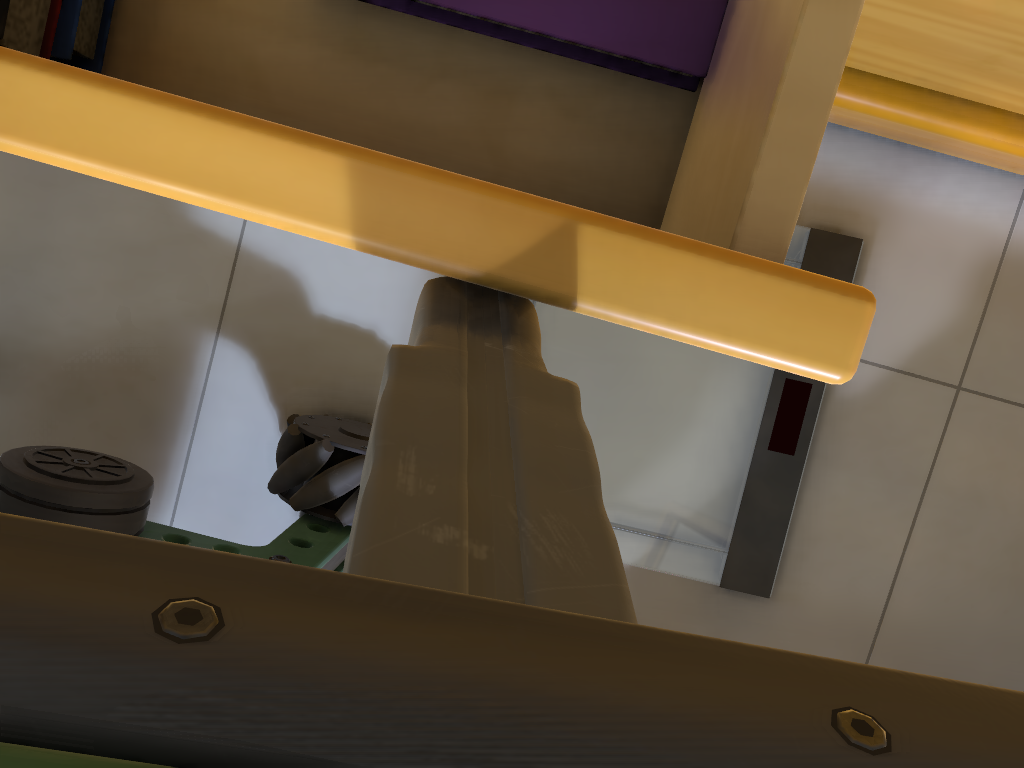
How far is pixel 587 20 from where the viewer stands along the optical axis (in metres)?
0.289

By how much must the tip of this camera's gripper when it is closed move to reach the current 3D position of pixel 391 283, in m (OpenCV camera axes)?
(-0.093, -0.076, 0.624)

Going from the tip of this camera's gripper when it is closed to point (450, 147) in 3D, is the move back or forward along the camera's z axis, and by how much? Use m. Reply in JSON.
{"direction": "forward", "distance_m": 0.132}

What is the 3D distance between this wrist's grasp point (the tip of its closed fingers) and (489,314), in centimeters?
2.0

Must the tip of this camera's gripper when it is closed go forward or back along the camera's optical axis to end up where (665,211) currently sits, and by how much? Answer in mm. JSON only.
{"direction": "forward", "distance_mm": 130}

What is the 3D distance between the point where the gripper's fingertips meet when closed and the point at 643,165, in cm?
15.3

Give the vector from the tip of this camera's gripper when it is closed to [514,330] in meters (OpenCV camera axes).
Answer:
(0.009, -0.001, -0.024)

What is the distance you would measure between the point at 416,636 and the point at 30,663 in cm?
2.5

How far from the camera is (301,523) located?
707mm

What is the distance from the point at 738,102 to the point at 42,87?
138mm

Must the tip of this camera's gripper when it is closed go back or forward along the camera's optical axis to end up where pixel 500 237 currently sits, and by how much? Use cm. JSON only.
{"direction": "back", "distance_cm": 3.5}

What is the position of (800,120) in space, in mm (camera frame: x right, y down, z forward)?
(50, -45, 165)

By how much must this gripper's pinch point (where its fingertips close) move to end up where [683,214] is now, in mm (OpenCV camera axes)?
(55, -37, 73)

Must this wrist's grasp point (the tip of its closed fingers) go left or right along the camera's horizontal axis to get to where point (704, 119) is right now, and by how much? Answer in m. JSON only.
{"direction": "right", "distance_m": 0.063}

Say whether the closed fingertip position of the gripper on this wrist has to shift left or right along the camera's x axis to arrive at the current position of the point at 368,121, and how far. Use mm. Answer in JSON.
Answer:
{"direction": "left", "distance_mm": 39}

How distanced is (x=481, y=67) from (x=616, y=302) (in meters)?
0.189

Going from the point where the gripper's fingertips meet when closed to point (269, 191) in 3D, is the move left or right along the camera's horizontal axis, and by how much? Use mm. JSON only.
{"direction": "left", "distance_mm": 30}

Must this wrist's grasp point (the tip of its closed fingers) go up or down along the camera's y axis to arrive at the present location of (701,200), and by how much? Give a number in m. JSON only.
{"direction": "up", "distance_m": 0.035}

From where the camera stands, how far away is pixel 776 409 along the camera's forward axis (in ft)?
2.546

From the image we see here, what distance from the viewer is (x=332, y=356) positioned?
81.8 centimetres
